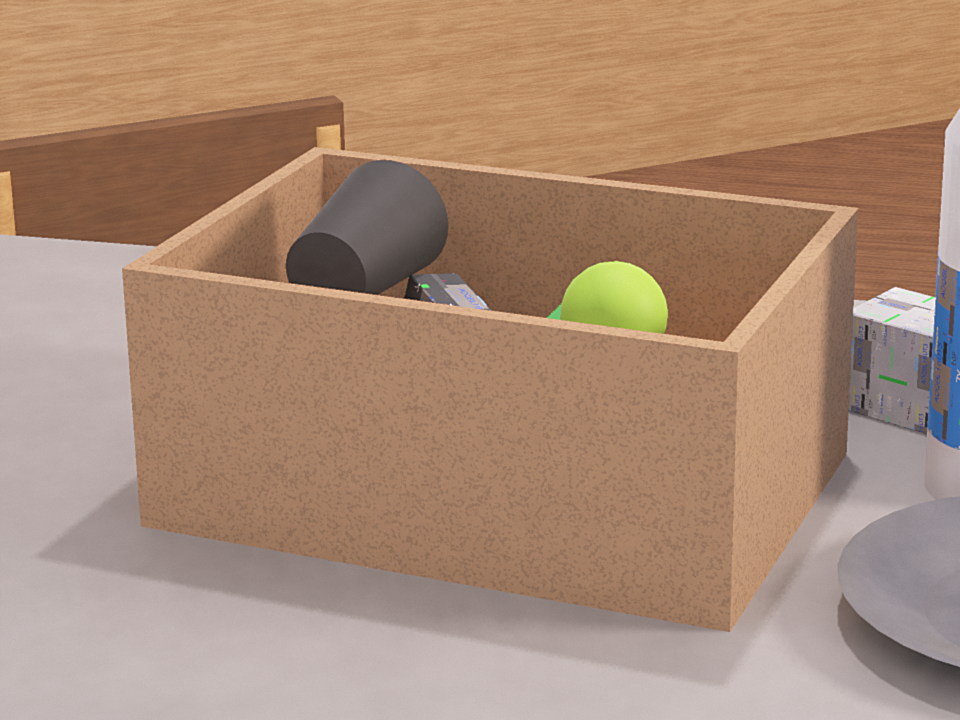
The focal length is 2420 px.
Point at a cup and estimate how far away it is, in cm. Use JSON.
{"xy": [371, 231], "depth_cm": 148.5}
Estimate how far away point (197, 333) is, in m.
1.434
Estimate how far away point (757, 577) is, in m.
1.408
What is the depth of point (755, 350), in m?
1.336
